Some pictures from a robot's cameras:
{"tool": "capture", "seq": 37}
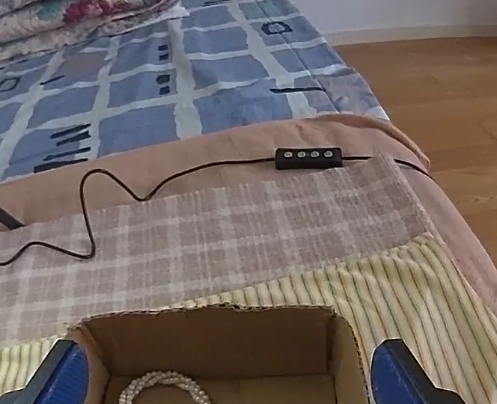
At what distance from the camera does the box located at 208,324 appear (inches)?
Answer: The camera sees the box located at 208,324 at a depth of 10.2 inches.
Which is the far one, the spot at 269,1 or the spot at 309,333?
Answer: Measured from the camera, the farther of the spot at 269,1 and the spot at 309,333 is the spot at 269,1.
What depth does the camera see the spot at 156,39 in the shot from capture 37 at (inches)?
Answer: Along the camera's viewing axis, the spot at 156,39 in the shot from capture 37 is 36.1 inches out.
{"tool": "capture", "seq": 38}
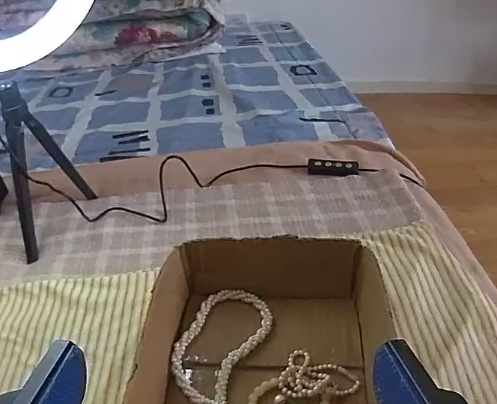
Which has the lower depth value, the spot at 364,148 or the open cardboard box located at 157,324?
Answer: Between the spot at 364,148 and the open cardboard box located at 157,324, the lens is nearest to the open cardboard box located at 157,324.
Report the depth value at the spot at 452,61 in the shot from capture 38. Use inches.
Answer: Seen from the camera, the spot at 452,61 in the shot from capture 38 lies at a depth of 67.4 inches.
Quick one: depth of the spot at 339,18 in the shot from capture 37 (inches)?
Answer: The spot at 339,18 in the shot from capture 37 lies at roughly 60.0 inches from the camera.
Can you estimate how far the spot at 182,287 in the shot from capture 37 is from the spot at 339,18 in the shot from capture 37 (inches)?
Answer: The estimated distance from the spot at 182,287 in the shot from capture 37 to the spot at 339,18 in the shot from capture 37 is 55.9 inches.
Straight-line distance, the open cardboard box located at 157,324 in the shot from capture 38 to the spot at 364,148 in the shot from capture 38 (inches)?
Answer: From the open cardboard box located at 157,324 in the shot from capture 38 to the spot at 364,148 in the shot from capture 38 it is 17.6 inches.
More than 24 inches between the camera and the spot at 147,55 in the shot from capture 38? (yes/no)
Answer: Yes.
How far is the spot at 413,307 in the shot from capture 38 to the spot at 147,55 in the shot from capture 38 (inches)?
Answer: Straight-line distance, the spot at 413,307 in the shot from capture 38 to the spot at 147,55 in the shot from capture 38: 39.2 inches.
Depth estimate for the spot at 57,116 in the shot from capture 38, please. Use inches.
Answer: The estimated depth of the spot at 57,116 in the shot from capture 38 from the camera is 34.3 inches.
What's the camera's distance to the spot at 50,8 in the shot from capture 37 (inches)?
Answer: The distance from the camera to the spot at 50,8 in the shot from capture 37 is 36.8 inches.
